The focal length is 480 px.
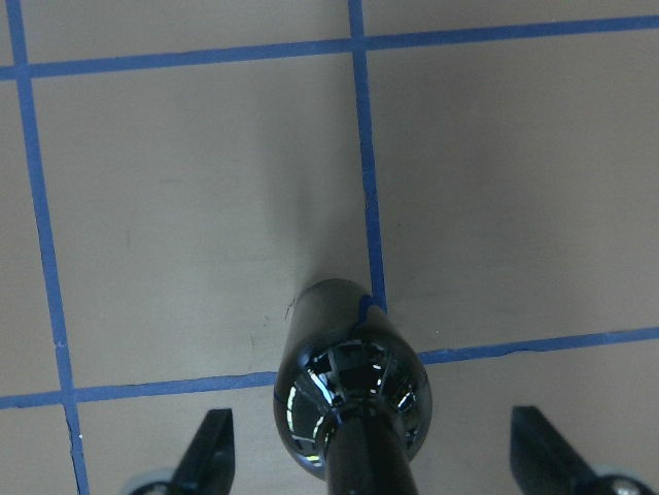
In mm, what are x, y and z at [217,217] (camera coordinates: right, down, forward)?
(-86, -22, 353)

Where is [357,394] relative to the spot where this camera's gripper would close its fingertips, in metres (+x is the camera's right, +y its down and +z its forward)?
(-0.002, 0.001, 0.032)

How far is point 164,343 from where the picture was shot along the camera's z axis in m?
0.36

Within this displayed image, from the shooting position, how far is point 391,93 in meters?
0.35

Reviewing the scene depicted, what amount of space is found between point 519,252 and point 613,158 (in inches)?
4.00

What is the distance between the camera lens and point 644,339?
0.38 meters

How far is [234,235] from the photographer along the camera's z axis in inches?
13.97

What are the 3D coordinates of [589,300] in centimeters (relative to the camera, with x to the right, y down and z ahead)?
(20.1, 4.3, 37.5)

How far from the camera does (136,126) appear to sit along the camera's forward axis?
34.4 cm

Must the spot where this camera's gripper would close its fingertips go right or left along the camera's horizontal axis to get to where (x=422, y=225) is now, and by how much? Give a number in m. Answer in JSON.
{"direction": "right", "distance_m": 0.055}

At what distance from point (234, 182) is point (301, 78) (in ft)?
0.29

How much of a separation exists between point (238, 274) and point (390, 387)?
0.617 ft

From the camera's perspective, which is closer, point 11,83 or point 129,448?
point 11,83

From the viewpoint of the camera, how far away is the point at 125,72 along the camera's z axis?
34.0cm

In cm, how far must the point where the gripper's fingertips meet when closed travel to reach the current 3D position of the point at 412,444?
6.1

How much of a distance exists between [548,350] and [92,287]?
354 mm

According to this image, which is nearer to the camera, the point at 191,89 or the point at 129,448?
the point at 191,89

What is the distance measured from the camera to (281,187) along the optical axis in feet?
1.16

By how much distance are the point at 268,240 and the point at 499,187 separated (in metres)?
0.18

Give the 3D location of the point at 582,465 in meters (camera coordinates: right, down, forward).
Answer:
(0.060, 0.053, 0.114)

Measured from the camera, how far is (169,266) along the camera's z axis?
0.35 metres

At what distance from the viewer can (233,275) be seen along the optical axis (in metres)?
0.36

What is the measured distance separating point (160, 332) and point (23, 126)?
17.7 centimetres

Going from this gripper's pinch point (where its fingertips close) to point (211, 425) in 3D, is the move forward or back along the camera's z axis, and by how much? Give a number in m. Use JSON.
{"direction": "back", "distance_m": 0.025}
